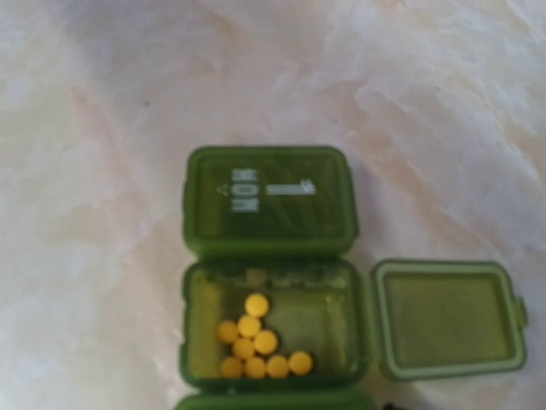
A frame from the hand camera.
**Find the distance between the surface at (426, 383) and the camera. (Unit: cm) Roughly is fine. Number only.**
11

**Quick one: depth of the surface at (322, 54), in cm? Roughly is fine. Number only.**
16

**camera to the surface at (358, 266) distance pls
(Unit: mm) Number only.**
120

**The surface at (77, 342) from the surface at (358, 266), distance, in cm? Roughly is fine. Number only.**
8

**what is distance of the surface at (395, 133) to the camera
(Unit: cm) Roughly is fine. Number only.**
14

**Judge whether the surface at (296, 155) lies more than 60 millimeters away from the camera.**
Yep

